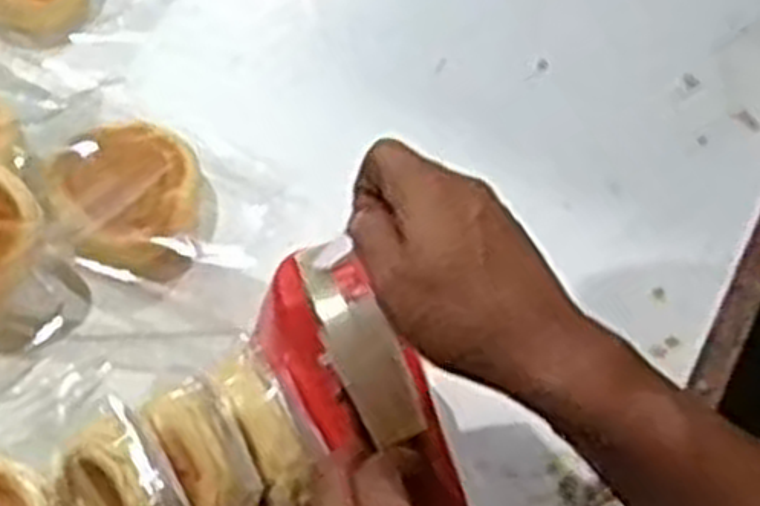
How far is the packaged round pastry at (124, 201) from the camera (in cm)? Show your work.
Endpoints: (46, 194), (205, 194)
Real span ≈ 9.6 cm
Apparent span = 205 − 46 = 159 px
Focal length ≈ 1170 px
Depth = focal length × real span / apparent span = 1170 × 9.6 / 159 = 70.6 cm
